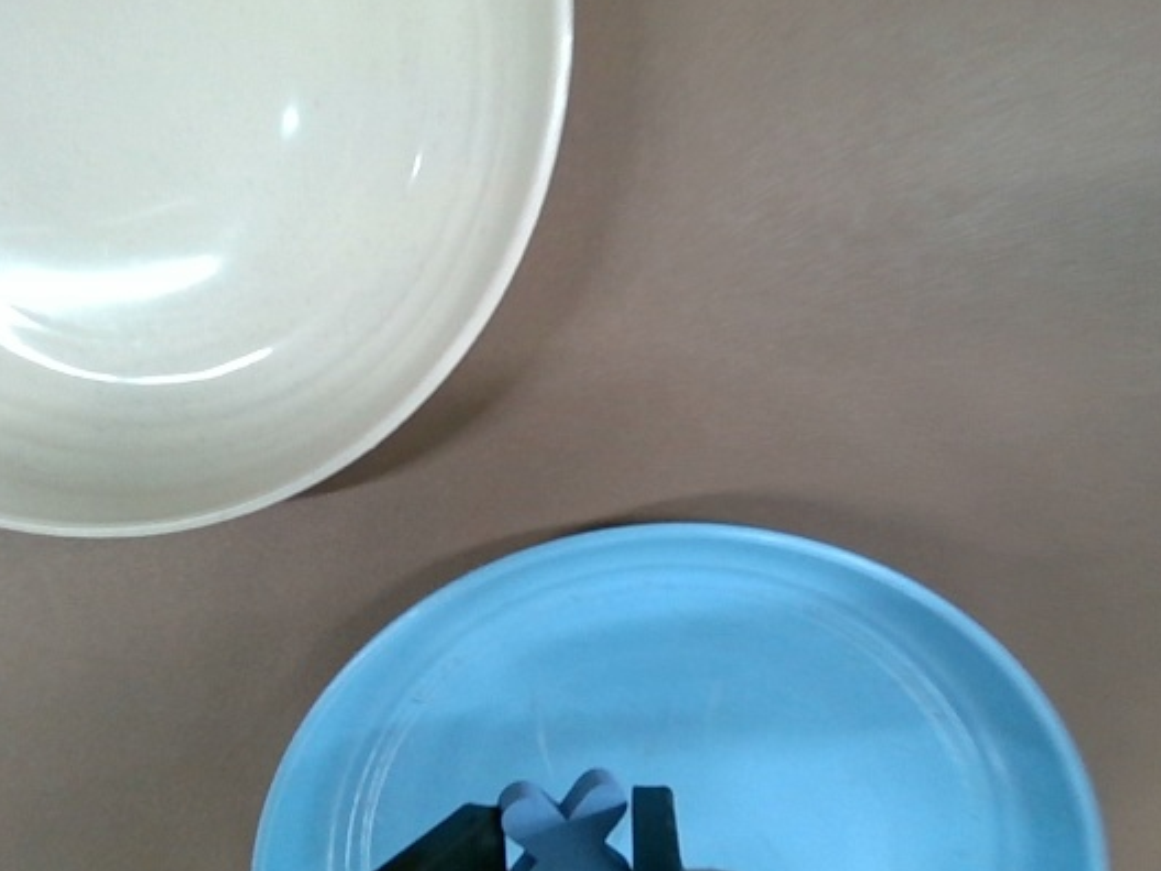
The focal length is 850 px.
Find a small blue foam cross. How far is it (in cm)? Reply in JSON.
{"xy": [561, 836], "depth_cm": 15.0}
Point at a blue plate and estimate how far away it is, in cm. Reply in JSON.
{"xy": [852, 744], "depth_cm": 21.0}
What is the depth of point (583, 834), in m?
0.151
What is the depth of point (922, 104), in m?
0.185
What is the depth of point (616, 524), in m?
0.204
